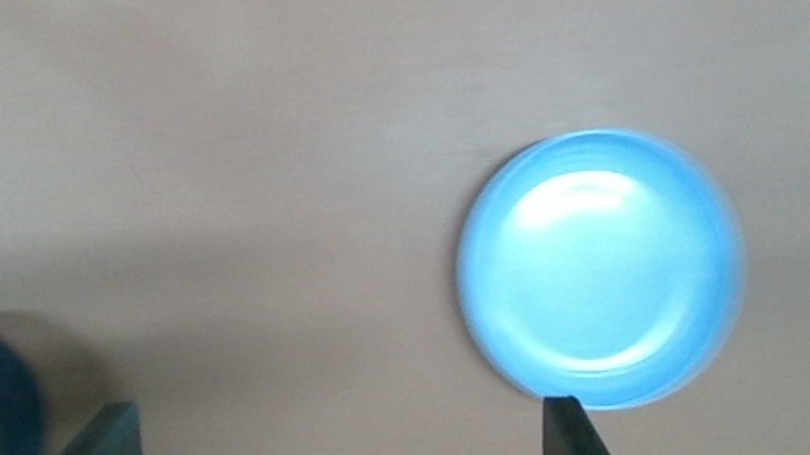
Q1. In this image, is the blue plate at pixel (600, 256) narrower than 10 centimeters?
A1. nope

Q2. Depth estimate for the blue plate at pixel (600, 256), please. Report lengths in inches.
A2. Looks like 19.7 inches.

